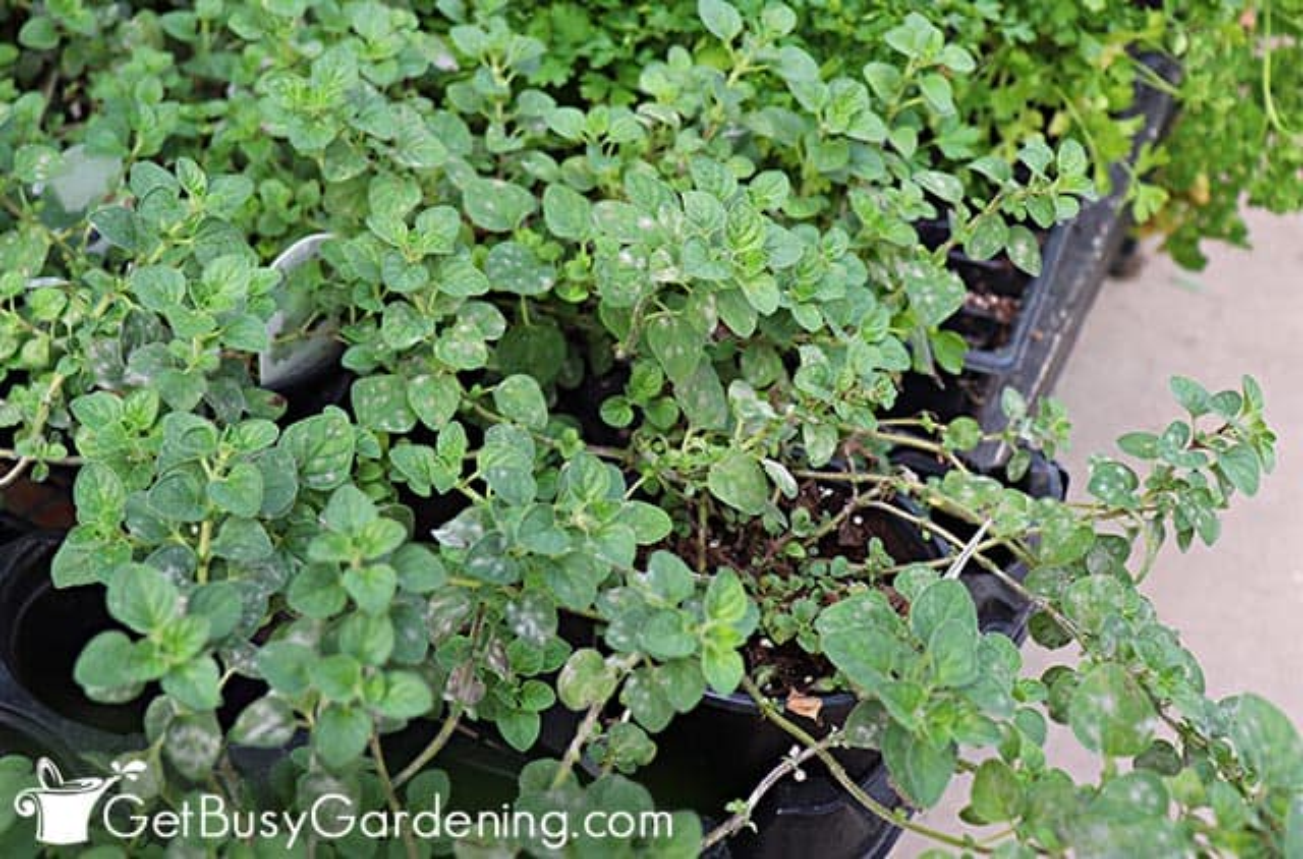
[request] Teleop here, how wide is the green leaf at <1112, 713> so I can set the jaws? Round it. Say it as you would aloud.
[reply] two centimetres
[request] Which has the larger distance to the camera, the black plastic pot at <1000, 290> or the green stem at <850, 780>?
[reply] the black plastic pot
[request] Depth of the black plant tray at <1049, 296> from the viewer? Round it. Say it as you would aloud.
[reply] ninety-six centimetres
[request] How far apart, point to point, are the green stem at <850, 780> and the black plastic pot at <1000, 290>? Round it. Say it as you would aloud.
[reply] thirty-five centimetres
